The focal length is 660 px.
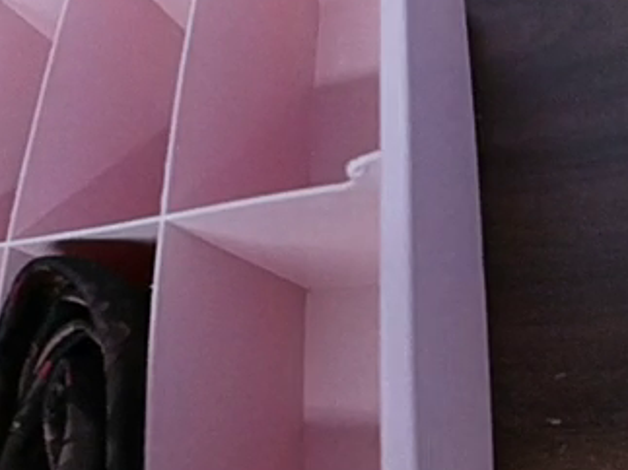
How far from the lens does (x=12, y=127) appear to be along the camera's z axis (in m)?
0.234

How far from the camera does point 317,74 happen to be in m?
0.214

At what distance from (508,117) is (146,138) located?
11.6 cm

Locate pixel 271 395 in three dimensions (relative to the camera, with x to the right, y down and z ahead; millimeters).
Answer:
(-11, 41, 167)

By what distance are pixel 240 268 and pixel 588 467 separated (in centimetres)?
10.0

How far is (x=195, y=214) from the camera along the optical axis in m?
0.145

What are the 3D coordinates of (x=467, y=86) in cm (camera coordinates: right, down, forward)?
(4.4, -4.3, 18.3)

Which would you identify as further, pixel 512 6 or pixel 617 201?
pixel 512 6

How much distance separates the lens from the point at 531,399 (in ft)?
0.523

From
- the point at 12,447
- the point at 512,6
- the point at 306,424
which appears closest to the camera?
the point at 12,447

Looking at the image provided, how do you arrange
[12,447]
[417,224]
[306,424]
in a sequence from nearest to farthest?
[417,224] → [12,447] → [306,424]

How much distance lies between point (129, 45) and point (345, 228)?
4.63 inches

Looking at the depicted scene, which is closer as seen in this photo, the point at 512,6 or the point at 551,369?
the point at 551,369

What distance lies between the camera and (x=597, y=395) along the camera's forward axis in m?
0.152

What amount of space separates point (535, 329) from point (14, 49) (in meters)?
0.217

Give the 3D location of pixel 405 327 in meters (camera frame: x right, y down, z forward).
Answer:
(0.013, 0.014, 0.096)

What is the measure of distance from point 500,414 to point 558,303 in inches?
1.29

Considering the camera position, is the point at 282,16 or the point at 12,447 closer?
the point at 12,447

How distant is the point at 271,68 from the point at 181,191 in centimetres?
5.8

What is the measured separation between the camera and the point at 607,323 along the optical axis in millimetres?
156

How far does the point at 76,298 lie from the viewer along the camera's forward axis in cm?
15.8

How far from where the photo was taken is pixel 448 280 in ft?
0.409

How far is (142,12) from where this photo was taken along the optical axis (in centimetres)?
22.2
